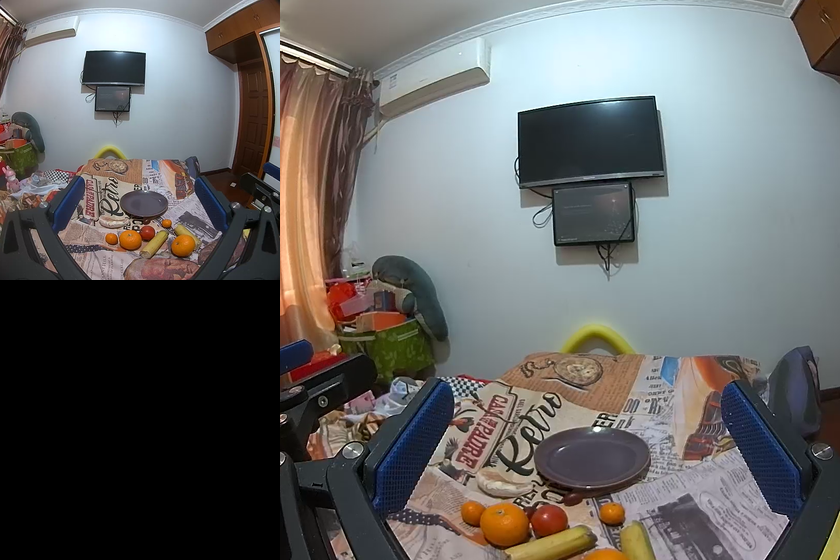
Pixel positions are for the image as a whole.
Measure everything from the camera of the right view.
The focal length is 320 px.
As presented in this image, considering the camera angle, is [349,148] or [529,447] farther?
[349,148]

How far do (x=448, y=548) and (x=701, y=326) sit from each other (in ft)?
4.82

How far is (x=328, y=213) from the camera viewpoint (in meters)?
1.66

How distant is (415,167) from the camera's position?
5.885 ft

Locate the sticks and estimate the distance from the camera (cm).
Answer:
(550, 548), 26.2 cm

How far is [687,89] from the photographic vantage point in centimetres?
136.8

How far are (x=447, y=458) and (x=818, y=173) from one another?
195.3 cm

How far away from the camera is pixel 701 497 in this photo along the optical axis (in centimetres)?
34.1

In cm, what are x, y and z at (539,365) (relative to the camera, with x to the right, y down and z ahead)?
(-5.8, 22.7, 83.1)

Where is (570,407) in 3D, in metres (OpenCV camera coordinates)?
(0.020, 0.284, 0.673)

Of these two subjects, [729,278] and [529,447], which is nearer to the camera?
[529,447]

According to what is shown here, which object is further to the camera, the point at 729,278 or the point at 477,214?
the point at 477,214

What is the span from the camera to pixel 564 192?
149.7 centimetres

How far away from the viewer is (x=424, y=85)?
1591mm

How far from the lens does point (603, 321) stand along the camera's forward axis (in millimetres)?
1583

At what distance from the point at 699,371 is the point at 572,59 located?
1700mm

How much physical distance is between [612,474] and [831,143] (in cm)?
193.7

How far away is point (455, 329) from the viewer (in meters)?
1.79

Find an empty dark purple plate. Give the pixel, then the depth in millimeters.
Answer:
[593, 455], 484 millimeters
